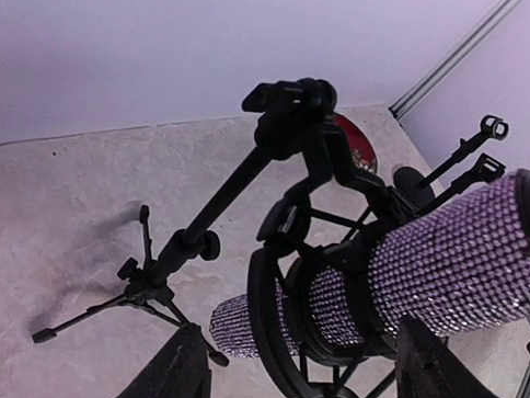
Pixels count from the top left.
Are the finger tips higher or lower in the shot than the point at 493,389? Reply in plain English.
In the shot, the finger tips appear higher than the point at 493,389.

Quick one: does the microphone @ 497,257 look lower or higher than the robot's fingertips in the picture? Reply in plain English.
In the picture, the microphone @ 497,257 appears higher than the robot's fingertips.

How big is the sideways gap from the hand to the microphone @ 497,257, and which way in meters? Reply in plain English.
Compared with the fingertips, the microphone @ 497,257 sits off to the side by 0.051 m to the right.

